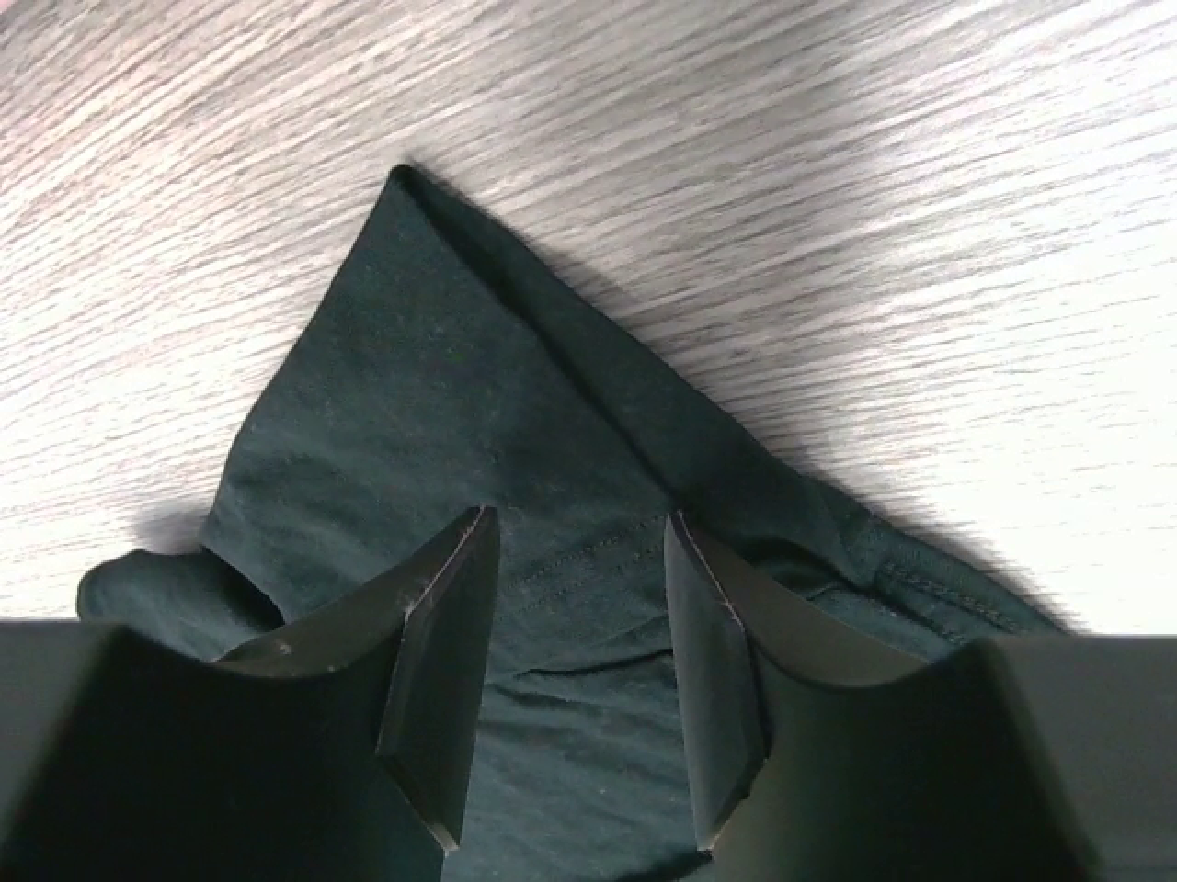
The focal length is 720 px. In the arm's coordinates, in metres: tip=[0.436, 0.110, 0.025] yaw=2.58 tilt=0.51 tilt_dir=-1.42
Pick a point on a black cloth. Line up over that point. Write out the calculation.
Black cloth: pixel (451, 381)
Spot straight below the gripper: (589, 509)
Gap right in the image ≈ -0.030 m
Gap up in the image ≈ 0.026 m
Image right, in the arm's axes = (cos(yaw), sin(yaw)) = (cos(2.58), sin(2.58)) = (-0.846, 0.533)
Image up, in the arm's axes = (-sin(yaw), cos(yaw)) = (-0.533, -0.846)
Move = gap right × image right + gap up × image up = -0.030 × (-0.846, 0.533) + 0.026 × (-0.533, -0.846) = (0.012, -0.038) m
Target = tip + move = (0.436, 0.110) + (0.012, -0.038) = (0.448, 0.072) m
Length of the move = √(0.012² + (-0.038)²) = 0.040 m
Lined up before the move (within 0.02 m)? 0.040 ≥ 0.02, so no
